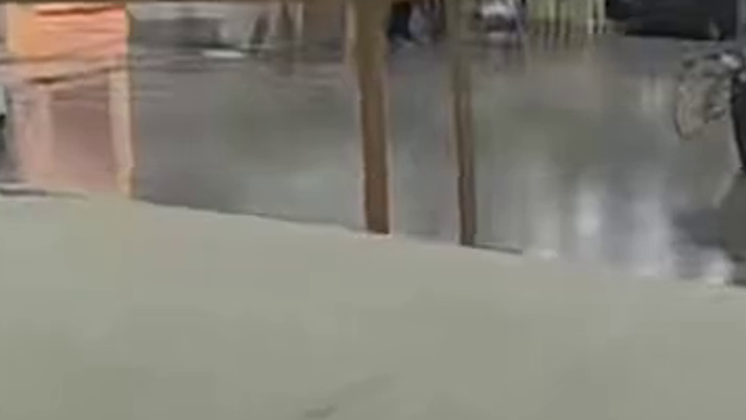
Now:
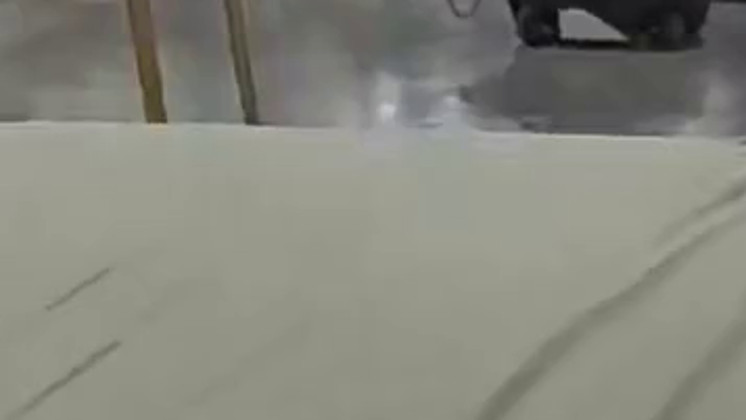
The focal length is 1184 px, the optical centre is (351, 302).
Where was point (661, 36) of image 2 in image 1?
out of view
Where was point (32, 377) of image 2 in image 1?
out of view
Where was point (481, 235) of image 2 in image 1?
[730, 407]
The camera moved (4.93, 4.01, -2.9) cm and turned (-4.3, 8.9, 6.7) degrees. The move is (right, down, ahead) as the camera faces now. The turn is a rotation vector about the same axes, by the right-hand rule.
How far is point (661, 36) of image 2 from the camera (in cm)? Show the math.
Match in image 1: out of view, so can't triangulate
Depth ~ 384.9 cm
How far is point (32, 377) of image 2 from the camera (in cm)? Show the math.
Match in image 1: out of view, so can't triangulate
Depth ~ 72.7 cm
